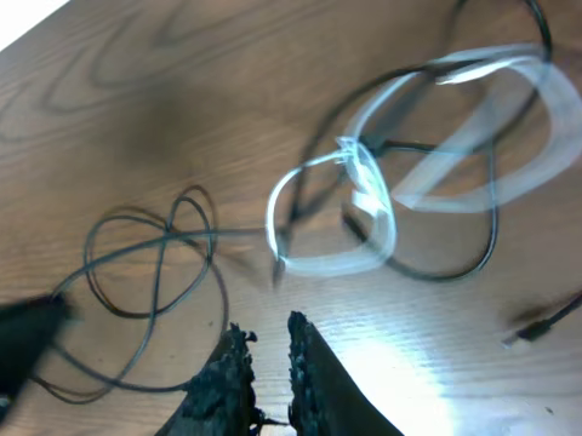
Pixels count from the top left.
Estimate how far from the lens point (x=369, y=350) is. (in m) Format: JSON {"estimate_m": 0.364}
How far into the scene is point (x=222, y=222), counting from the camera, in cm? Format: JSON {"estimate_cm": 40.7}
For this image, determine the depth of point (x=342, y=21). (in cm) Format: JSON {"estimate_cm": 35.2}
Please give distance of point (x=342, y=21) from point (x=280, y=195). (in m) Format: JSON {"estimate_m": 0.166}
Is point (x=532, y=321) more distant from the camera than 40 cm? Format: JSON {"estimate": false}
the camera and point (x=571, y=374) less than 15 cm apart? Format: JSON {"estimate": false}
